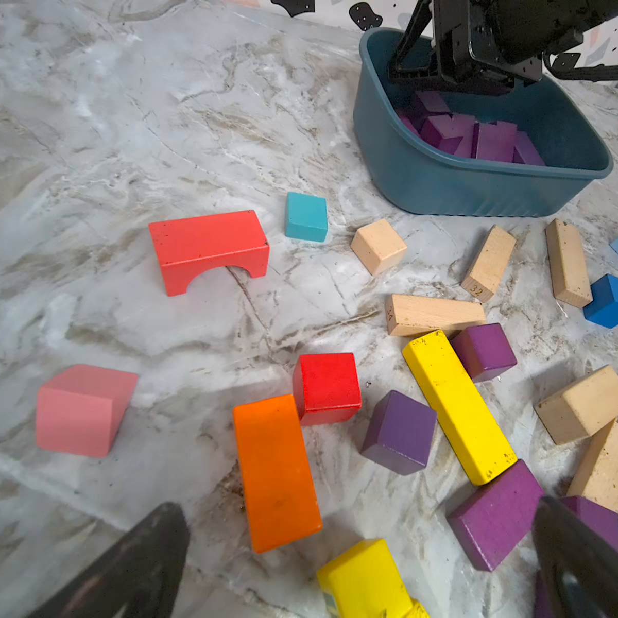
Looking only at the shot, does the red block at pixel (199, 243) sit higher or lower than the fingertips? higher
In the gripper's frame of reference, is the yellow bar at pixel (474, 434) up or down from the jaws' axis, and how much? down by 6.3 cm
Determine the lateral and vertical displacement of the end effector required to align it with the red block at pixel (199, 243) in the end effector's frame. left by 8.7 cm, up by 3.7 cm
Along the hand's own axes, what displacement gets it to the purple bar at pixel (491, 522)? right by 7.0 cm, down by 8.8 cm, forward by 5.8 cm
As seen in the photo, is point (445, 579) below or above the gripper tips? below
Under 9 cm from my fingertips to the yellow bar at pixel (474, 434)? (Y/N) N
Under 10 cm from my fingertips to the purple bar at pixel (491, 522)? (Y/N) N
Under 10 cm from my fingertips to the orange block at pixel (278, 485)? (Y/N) Y
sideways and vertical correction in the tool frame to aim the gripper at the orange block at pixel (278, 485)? left by 3.5 cm, down by 3.8 cm
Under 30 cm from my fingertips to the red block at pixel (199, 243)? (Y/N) Y
